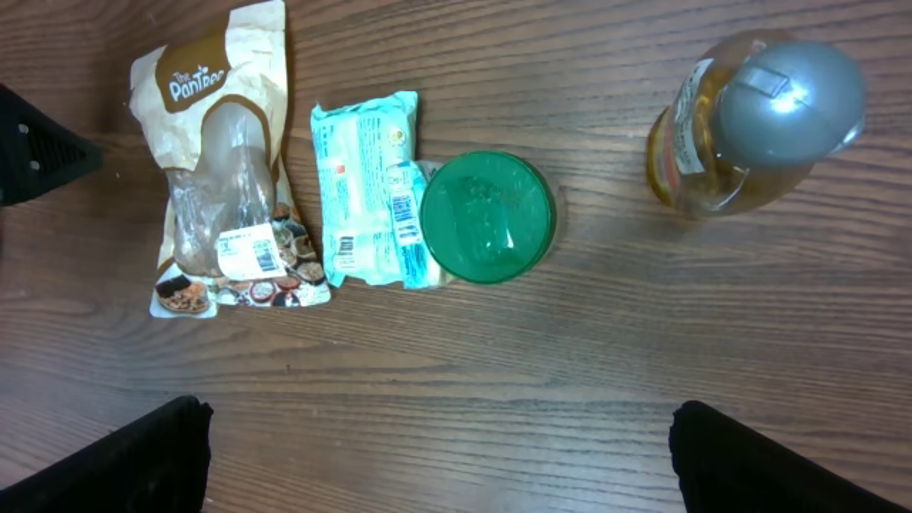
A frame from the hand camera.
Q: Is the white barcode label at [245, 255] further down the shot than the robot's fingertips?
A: No.
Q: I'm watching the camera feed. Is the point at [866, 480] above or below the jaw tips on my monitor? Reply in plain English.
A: In the photo, the point at [866, 480] is below the jaw tips.
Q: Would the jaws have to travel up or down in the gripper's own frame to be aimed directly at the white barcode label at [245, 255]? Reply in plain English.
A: In the end effector's frame, pointing straight at the white barcode label at [245, 255] requires the gripper to move down.
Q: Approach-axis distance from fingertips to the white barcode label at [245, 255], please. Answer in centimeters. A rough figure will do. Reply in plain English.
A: Ignoring sideways offset, the white barcode label at [245, 255] is ahead of the fingertips along the approach axis by 23cm.
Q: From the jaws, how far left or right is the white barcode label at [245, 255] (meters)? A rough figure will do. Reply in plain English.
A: The sideways correction needed to align the end effector with the white barcode label at [245, 255] is 0.15m left.
